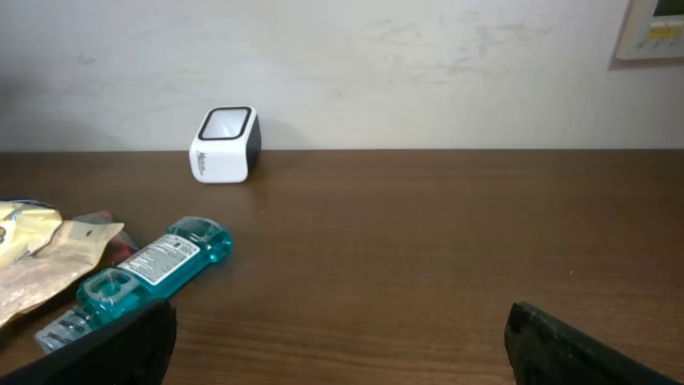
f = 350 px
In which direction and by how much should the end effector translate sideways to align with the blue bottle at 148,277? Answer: left: 0.175 meters
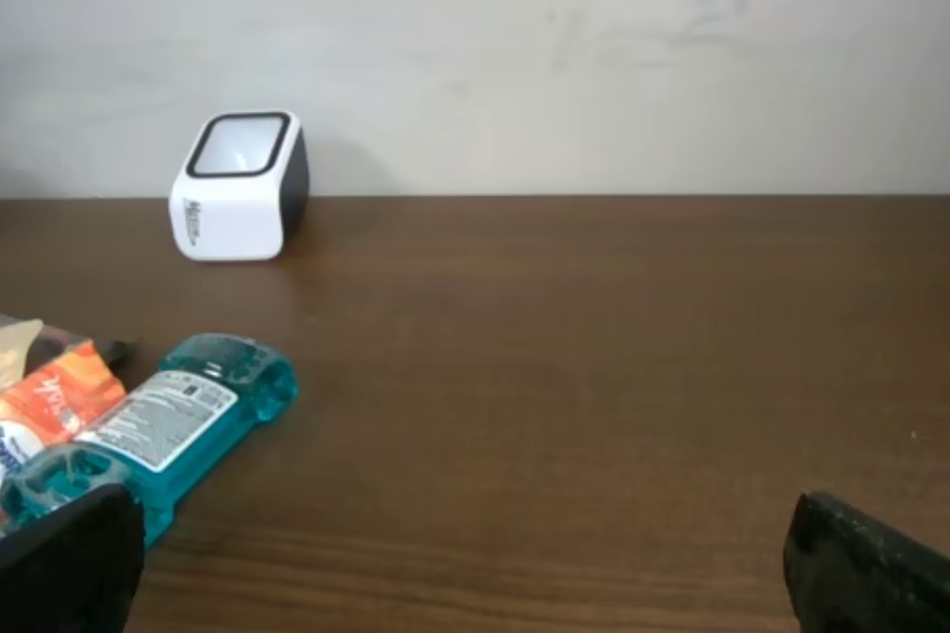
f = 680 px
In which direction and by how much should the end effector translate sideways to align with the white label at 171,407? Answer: left: 0.144 meters
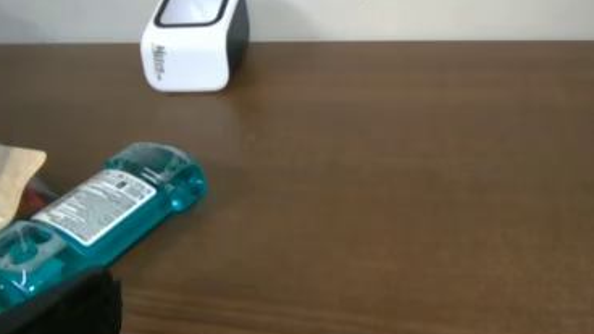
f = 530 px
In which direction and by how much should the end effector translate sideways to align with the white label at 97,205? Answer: left: 0.174 meters
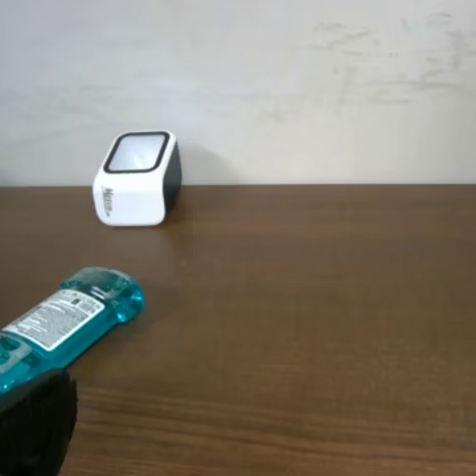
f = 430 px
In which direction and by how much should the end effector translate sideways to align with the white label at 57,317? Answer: left: 0.174 meters
